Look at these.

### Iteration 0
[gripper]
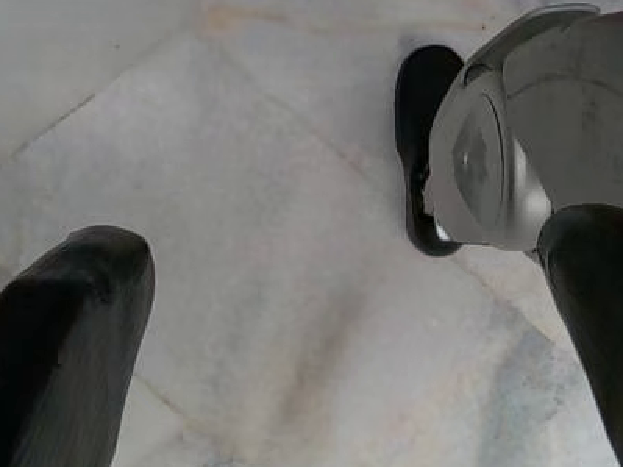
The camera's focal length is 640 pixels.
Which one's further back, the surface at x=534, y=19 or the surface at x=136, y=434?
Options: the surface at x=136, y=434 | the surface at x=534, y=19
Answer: the surface at x=136, y=434
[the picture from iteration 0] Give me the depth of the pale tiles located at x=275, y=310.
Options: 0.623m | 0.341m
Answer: 0.623m

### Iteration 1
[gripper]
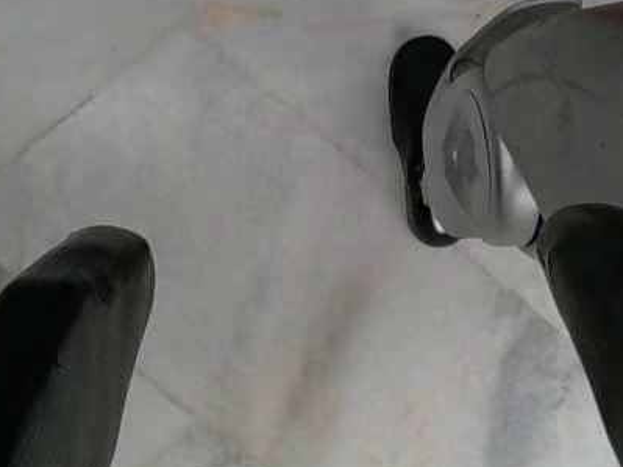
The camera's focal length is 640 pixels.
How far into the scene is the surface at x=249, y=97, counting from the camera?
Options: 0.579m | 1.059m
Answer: 0.579m
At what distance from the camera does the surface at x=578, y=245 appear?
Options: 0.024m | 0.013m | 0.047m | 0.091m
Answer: 0.091m
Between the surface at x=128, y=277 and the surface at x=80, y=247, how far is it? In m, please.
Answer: 0.008m.
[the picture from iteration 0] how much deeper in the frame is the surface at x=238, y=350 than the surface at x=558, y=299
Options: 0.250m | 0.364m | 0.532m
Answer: 0.532m
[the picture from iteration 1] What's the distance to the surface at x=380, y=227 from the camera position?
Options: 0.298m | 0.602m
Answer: 0.602m
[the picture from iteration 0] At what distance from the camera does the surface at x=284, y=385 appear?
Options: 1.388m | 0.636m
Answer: 0.636m
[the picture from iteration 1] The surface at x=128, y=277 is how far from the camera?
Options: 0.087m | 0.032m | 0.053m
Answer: 0.087m
